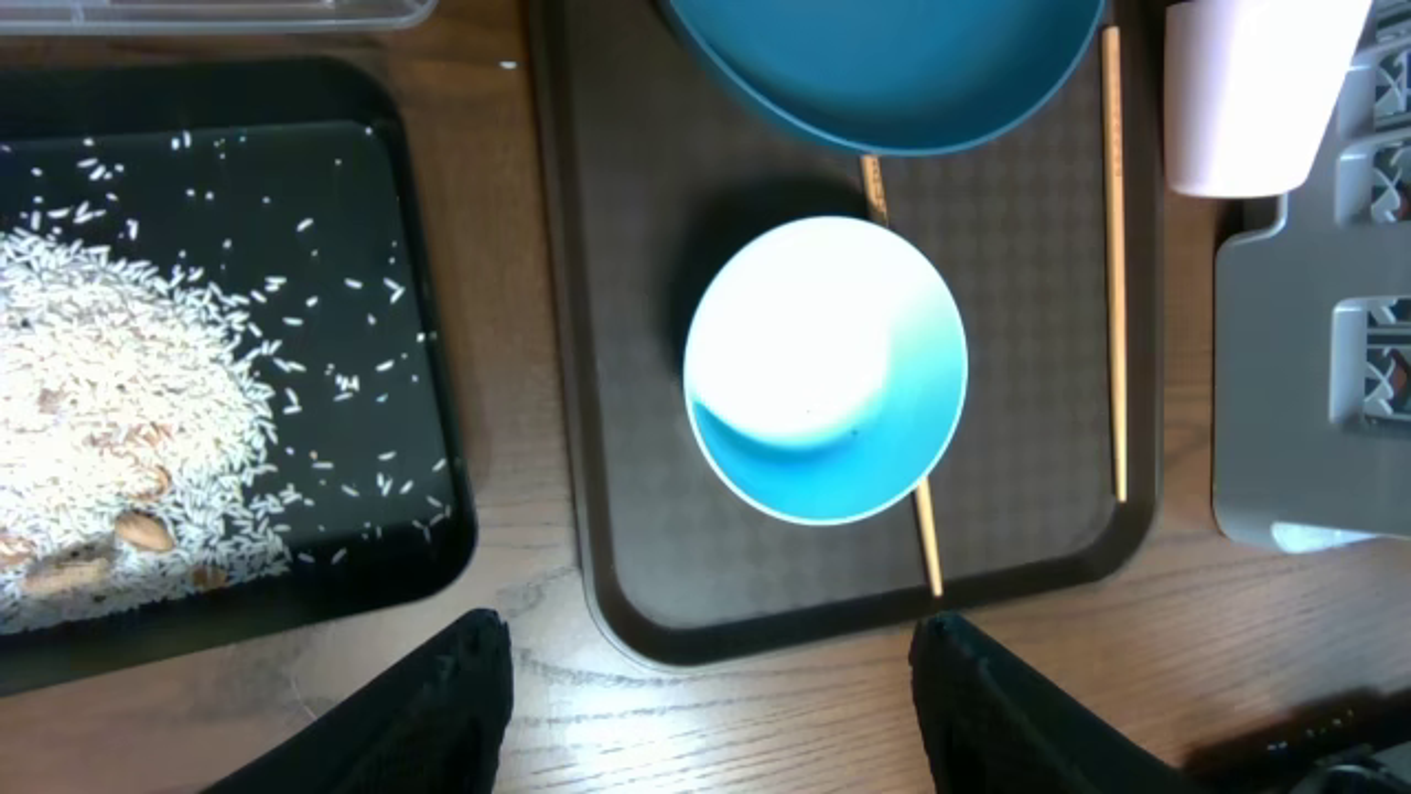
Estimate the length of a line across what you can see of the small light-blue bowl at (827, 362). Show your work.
Physical size ≈ 12.3 cm
Edge pixels: (824, 217), (824, 526)
Size in pixels = 526 − 217 = 309 px
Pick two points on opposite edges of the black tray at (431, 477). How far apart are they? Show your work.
Physical size ≈ 20.9 cm
Edge pixels: (212, 62), (239, 639)
Size in pixels = √((239 − 212)² + (639 − 62)²) = 578 px
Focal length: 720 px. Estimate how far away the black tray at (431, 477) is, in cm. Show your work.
Depth = focal length × physical size ÷ size in pixels = 720 × 20.9 ÷ 578 = 26.0 cm
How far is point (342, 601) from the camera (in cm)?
27.4
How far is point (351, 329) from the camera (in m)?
0.274
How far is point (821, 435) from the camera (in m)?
0.328
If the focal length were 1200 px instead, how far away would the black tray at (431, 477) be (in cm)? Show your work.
Depth = focal length × physical size ÷ size in pixels = 1200 × 20.9 ÷ 578 = 43.4 cm
